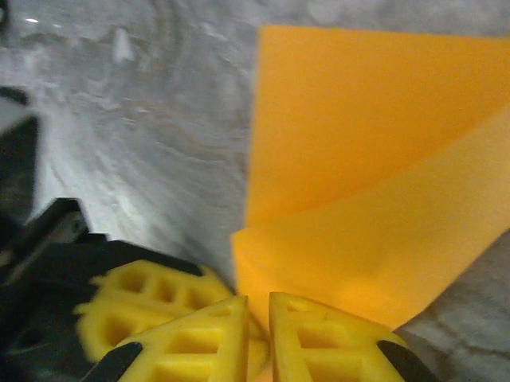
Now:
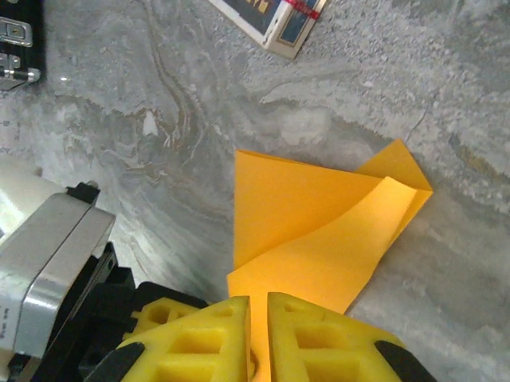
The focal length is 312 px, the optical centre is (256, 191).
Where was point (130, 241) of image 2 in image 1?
[111, 203]
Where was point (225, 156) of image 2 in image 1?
[220, 67]
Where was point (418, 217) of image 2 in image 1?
out of view
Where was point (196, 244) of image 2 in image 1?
[186, 199]
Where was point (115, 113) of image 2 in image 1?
[82, 42]
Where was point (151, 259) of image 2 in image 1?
[135, 222]
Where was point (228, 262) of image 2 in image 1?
[229, 219]
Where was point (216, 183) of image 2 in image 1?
[209, 110]
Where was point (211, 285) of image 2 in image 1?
[207, 250]
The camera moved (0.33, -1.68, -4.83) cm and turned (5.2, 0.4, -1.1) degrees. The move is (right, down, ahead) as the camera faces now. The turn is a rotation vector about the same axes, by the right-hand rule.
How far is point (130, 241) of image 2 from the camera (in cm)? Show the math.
Same point in image 1: (111, 203)
Lens distortion: small
With the camera's turn undone = (111, 203) rotated by (-5.2, -0.4, 1.1) degrees = (107, 229)
Shift in x = 107 − 130 = -23 px
Pixels from centre = 107 − 256 = -149 px
Depth = (focal length × move right − pixels from centre × move ahead) ÷ shift = (312 × 0.33 − (-149) × (-4.83)) ÷ (-23) = (102.96 − 719.67) ÷ (-23) = -616.71 ÷ (-23) = 26.8 cm
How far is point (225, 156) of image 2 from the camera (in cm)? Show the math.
Same point in image 1: (220, 67)
Lens distortion: small
With the camera's turn undone = (220, 67) rotated by (-5.2, -0.4, 1.1) degrees = (221, 98)
Shift in y = 98 − 156 = -58 px
Pixels from centre = 98 − 191 = -93 px
Depth = (focal length × move down − pixels from centre × move ahead) ÷ shift = (312 × (-1.68) − (-93) × (-4.83)) ÷ (-58) = (-524.16 − 449.19) ÷ (-58) = -973.35 ÷ (-58) = 16.8 cm
